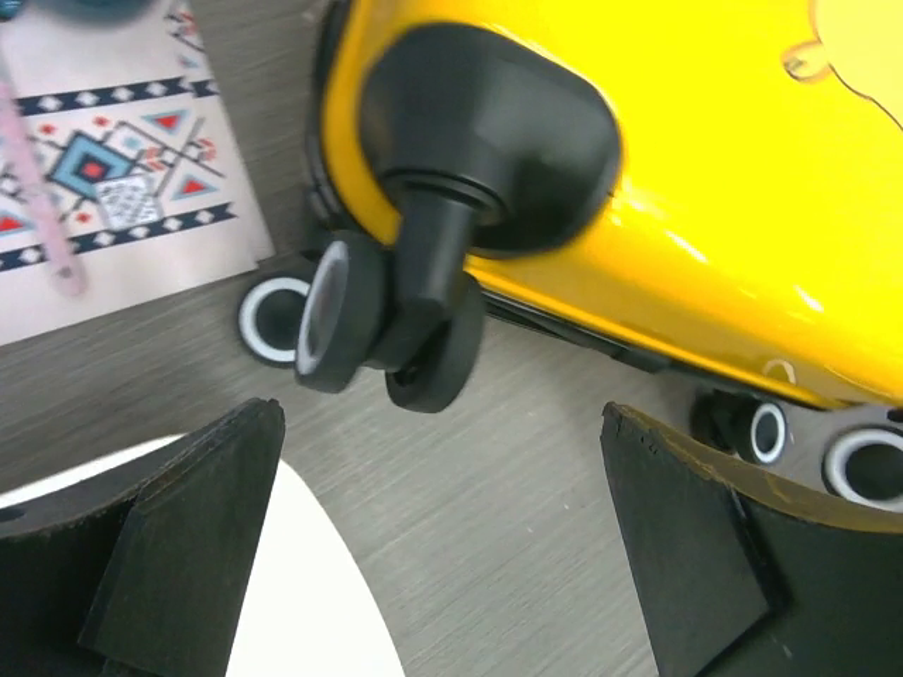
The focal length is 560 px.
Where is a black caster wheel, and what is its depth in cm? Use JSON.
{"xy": [431, 381], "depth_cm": 18.3}
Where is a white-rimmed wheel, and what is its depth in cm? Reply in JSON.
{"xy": [271, 309], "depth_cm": 33.9}
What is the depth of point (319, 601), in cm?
34.2
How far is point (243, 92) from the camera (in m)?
0.340
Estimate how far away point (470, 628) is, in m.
0.389
